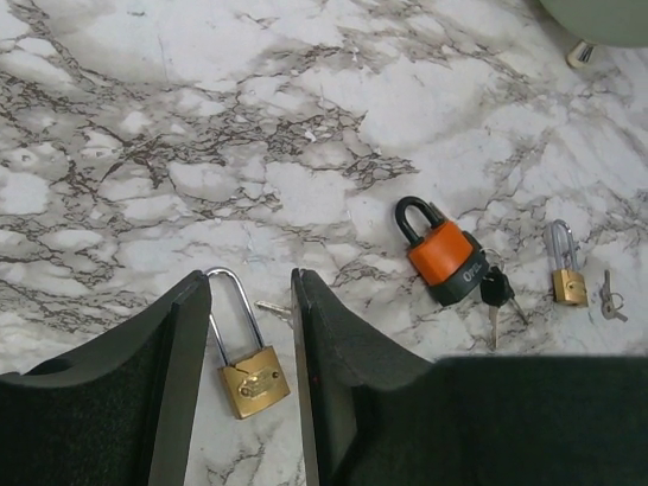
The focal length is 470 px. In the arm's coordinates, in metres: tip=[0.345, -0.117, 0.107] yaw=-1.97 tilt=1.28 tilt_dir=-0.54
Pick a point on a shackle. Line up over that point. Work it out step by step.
Shackle: at (256, 333)
Going straight down, the gripper lands at: (173, 323)
Offset right in the picture ≈ 0.044 m
Offset up in the picture ≈ -0.003 m
Picture right, in the arm's axes = (cos(yaw), sin(yaw)) = (cos(-1.97), sin(-1.97)) = (-0.389, -0.921)
Picture up, in the arm's axes = (-sin(yaw), cos(yaw)) = (0.921, -0.389)
Move = offset right × picture right + offset up × picture up = 0.044 × (-0.389, -0.921) + (-0.003) × (0.921, -0.389) = (-0.020, -0.039) m
Target = tip + move = (0.345, -0.117) + (-0.020, -0.039) = (0.325, -0.156) m
Length of the move = √((-0.020)² + (-0.039)²) = 0.044 m
Lined up before moving (within 0.02 m)? 0.044 ≥ 0.02, so no
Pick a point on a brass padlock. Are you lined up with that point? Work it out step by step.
Brass padlock: at (570, 289)
Going straight down, the gripper lands at: (173, 323)
Offset right in the picture ≈ 0.308 m
Offset up in the picture ≈ 0.043 m
Picture right, in the arm's axes = (cos(yaw), sin(yaw)) = (cos(-1.97), sin(-1.97)) = (-0.389, -0.921)
Picture up, in the arm's axes = (-sin(yaw), cos(yaw)) = (0.921, -0.389)
Move = offset right × picture right + offset up × picture up = 0.308 × (-0.389, -0.921) + 0.043 × (0.921, -0.389) = (-0.080, -0.300) m
Target = tip + move = (0.345, -0.117) + (-0.080, -0.300) = (0.265, -0.417) m
Length of the move = √((-0.080)² + (-0.300)²) = 0.310 m
Lined up (within 0.02 m)? 0.310 ≥ 0.02, so no
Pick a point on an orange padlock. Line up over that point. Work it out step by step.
Orange padlock: at (449, 257)
Going straight down, the gripper lands at: (173, 323)
Offset right in the picture ≈ 0.169 m
Offset up in the picture ≈ 0.049 m
Picture right, in the arm's axes = (cos(yaw), sin(yaw)) = (cos(-1.97), sin(-1.97)) = (-0.389, -0.921)
Picture up, in the arm's axes = (-sin(yaw), cos(yaw)) = (0.921, -0.389)
Move = offset right × picture right + offset up × picture up = 0.169 × (-0.389, -0.921) + 0.049 × (0.921, -0.389) = (-0.021, -0.175) m
Target = tip + move = (0.345, -0.117) + (-0.021, -0.175) = (0.324, -0.292) m
Length of the move = √((-0.021)² + (-0.175)²) = 0.176 m
Lined up before moving (within 0.02 m)? 0.176 ≥ 0.02, so no
